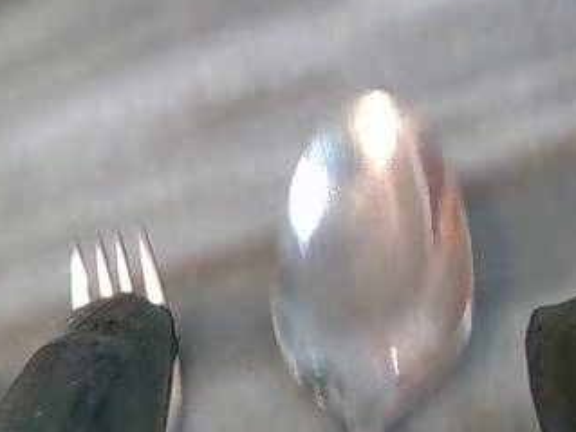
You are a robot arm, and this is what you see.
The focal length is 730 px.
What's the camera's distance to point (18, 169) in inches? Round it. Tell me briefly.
Depth: 10 in.

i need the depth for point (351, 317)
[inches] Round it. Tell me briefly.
I'd estimate 5 in.

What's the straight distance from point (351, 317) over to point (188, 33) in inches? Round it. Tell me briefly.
Best guess: 7 in.

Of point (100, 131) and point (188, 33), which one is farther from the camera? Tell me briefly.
I think point (188, 33).

